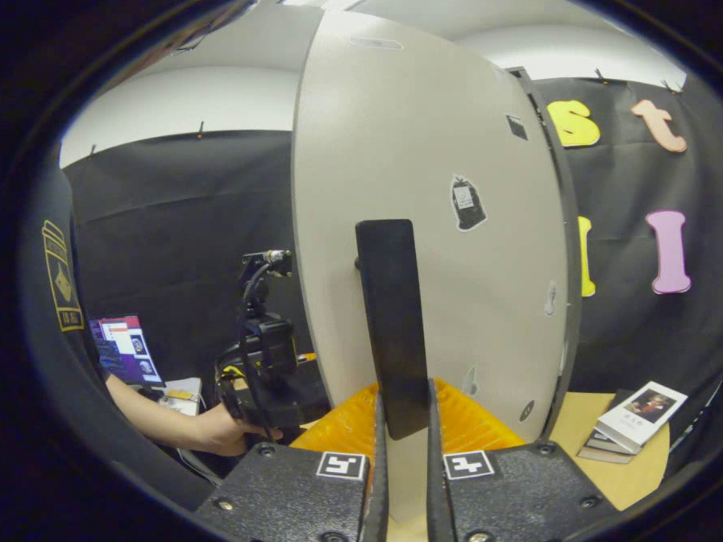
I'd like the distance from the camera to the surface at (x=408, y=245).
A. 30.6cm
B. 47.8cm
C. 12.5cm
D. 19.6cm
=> C
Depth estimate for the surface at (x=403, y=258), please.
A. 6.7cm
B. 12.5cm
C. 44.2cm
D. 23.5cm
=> B
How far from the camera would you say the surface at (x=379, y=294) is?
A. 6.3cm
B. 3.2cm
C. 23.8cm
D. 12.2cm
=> D
